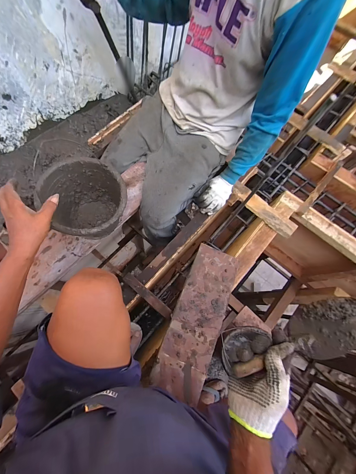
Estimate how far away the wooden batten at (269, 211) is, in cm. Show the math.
Edge pixels: (234, 186), (293, 233)
True size ≈ 29.0 cm
Apparent size = √((293 - 234)² + (233 - 186)²) = 75 px
Focal length ≈ 200 px
Depth = focal length × true size / apparent size = 200 × 29.0 / 75 = 77.3 cm
